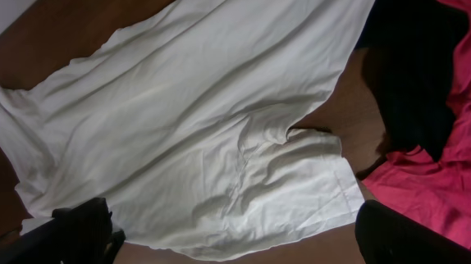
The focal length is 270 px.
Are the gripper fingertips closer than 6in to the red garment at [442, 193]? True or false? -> false
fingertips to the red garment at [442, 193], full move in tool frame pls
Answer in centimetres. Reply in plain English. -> In the end effector's own frame, reaching the red garment at [442, 193] takes a move of 24.2cm right, 13.8cm down and 17.1cm forward.
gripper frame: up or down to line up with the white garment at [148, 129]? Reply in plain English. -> In the end effector's frame, the vertical direction toward the white garment at [148, 129] is down.
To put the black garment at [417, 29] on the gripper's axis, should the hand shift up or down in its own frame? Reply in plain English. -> In the end effector's frame, pointing straight at the black garment at [417, 29] requires the gripper to move up.
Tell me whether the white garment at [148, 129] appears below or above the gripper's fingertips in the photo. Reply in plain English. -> The white garment at [148, 129] appears above the gripper's fingertips in the photo.
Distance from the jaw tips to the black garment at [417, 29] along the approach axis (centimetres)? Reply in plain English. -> The axial distance from the jaws to the black garment at [417, 29] is 23.3cm.
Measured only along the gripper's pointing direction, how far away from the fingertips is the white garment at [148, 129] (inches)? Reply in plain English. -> In the pointing direction, the distance still to close between the jaws and the white garment at [148, 129] is 11.7in.
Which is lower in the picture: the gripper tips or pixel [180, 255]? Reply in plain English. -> In the picture, pixel [180, 255] appears lower than the gripper tips.
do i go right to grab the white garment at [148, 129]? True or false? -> false
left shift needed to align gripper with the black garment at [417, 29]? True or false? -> false
